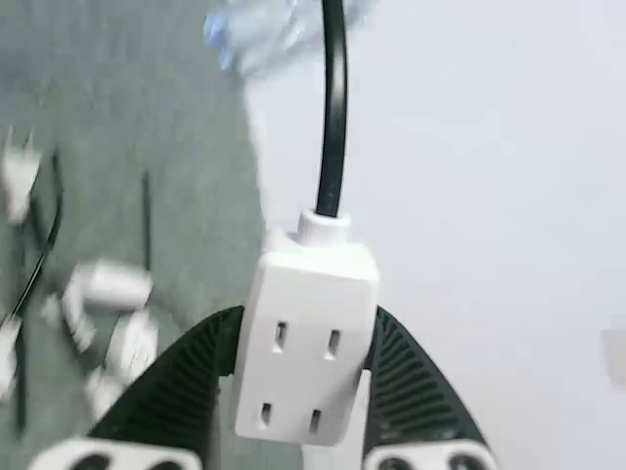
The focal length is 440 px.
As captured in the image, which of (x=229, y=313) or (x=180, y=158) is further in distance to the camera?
(x=180, y=158)

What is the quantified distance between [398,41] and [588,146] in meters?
0.263

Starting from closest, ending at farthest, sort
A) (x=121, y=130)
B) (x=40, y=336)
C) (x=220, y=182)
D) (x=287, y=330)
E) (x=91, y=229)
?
(x=287, y=330), (x=40, y=336), (x=91, y=229), (x=121, y=130), (x=220, y=182)

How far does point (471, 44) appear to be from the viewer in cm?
54.5

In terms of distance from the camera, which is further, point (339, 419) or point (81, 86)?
point (81, 86)

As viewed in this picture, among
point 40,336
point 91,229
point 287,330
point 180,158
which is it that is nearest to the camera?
point 287,330

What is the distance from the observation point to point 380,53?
0.581 metres

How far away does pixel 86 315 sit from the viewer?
32.0 centimetres

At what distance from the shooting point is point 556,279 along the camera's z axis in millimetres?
477

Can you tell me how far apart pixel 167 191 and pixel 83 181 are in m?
0.086

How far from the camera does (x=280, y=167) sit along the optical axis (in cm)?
58.6

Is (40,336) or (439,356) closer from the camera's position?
(40,336)

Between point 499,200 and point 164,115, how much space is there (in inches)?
14.70

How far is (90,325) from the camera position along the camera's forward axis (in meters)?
0.322

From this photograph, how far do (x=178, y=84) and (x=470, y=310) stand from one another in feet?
1.317

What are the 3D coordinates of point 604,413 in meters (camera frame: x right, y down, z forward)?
(0.284, 0.180, 0.444)

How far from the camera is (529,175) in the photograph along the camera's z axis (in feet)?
1.644

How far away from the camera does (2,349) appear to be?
0.871ft

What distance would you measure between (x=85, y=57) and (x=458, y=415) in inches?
15.77

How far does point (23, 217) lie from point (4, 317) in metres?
0.067

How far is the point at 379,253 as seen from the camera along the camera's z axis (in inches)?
21.23

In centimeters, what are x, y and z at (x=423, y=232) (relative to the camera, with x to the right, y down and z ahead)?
(11.9, -0.3, 52.7)

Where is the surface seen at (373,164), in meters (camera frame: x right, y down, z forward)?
(0.063, -0.089, 0.559)
